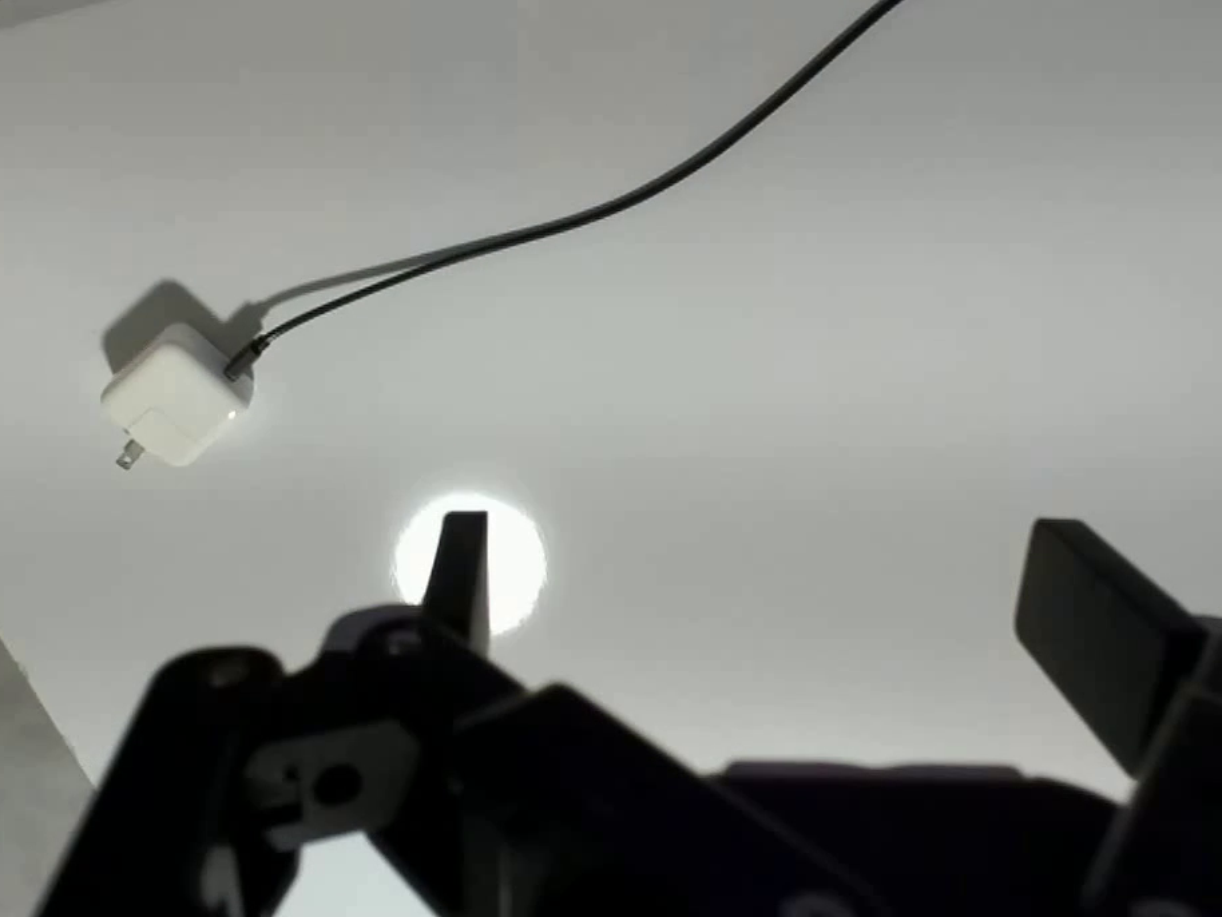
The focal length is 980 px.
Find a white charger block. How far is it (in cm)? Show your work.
Pixel: (174, 400)
Edge pixels: (128, 365), (207, 444)
Apparent size = √((207 − 128)² + (444 − 365)²) = 112 px
True size ≈ 4.4 cm
Distance = focal length × true size ÷ apparent size = 980 × 4.4 ÷ 112 = 38.5 cm
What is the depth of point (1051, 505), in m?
0.525
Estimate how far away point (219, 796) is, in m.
0.089
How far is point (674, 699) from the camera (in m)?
0.548
